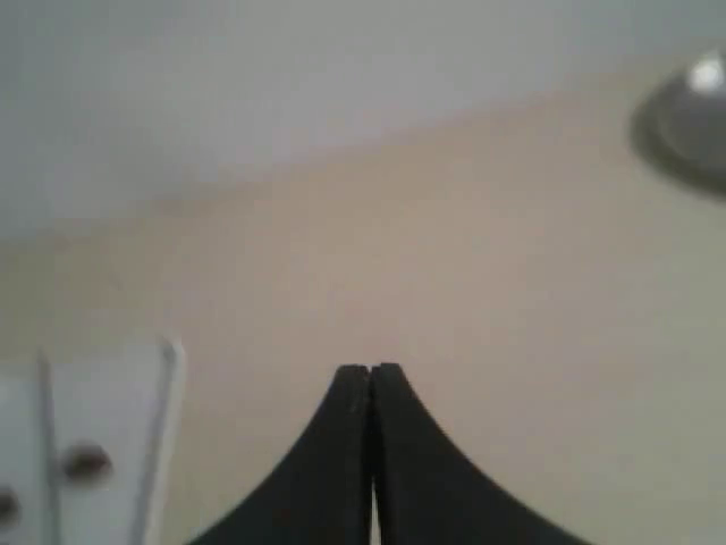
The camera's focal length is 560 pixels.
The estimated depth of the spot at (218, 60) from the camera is 489 mm.
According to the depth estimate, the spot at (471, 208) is 497 mm from the camera.
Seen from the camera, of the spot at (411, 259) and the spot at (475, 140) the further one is the spot at (475, 140).
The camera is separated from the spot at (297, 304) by 472 mm.
